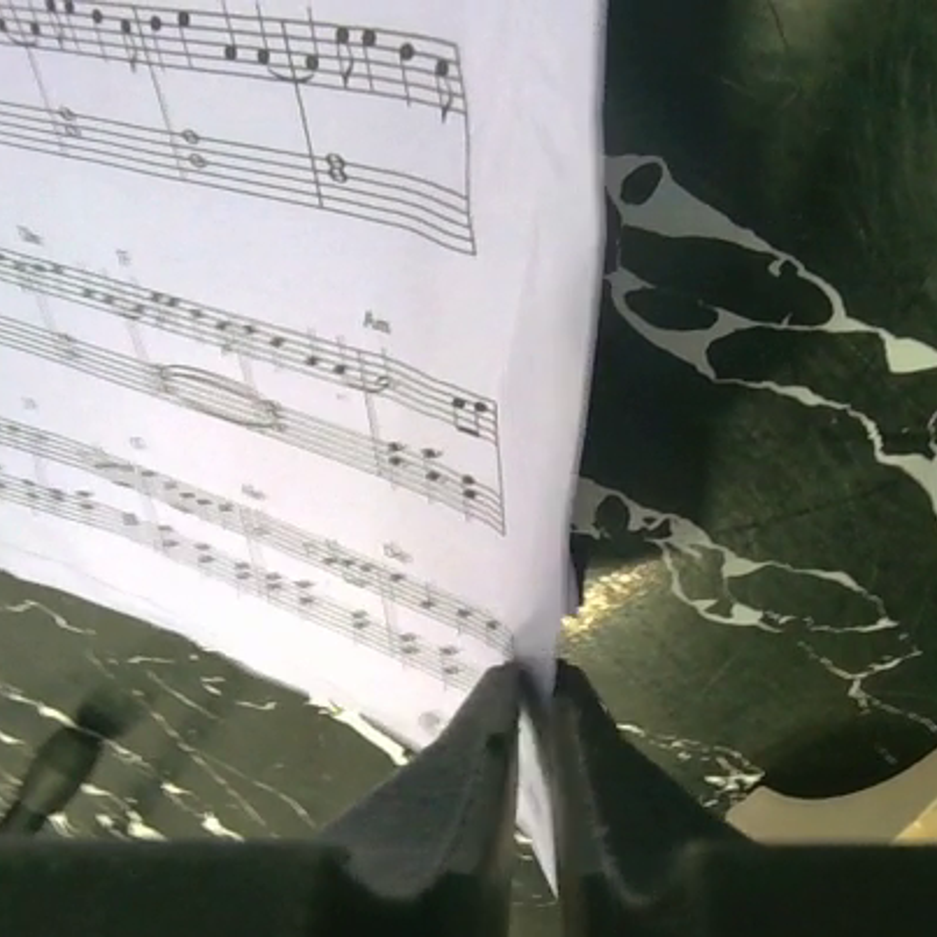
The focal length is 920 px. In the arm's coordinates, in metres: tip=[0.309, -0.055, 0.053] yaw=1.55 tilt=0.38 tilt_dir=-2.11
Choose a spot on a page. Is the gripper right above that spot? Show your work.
Page: pixel (203, 301)
Where the gripper would land: (604, 544)
Gap right in the image ≈ -0.077 m
Gap up in the image ≈ 0.041 m
Image right, in the arm's axes = (cos(yaw), sin(yaw)) = (cos(1.55), sin(1.55)) = (0.021, 1.000)
Image up, in the arm's axes = (-sin(yaw), cos(yaw)) = (-1.000, 0.021)
Move = gap right * image right + gap up * image up = -0.077 * (0.021, 1.000) + 0.041 * (-1.000, 0.021) = (-0.043, -0.076) m
Goal = tip + move = (0.309, -0.055) + (-0.043, -0.076) = (0.266, -0.131) m
Length of the move = sqrt((-0.043)^2 + (-0.076)^2) = 0.087 m
Lined up (within 0.02 m)? 0.087 >= 0.02, so no
